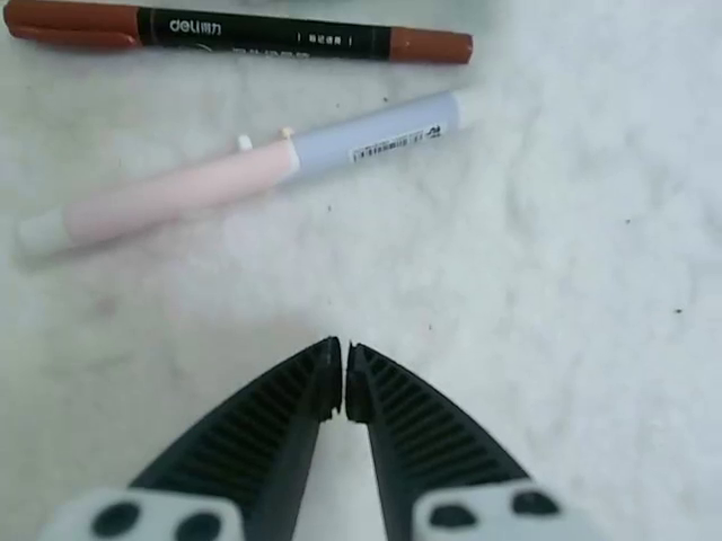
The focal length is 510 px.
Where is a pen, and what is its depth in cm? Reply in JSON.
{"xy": [126, 209], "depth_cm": 14.8}
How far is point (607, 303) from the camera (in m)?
0.154
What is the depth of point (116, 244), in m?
0.154
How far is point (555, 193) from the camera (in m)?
0.161
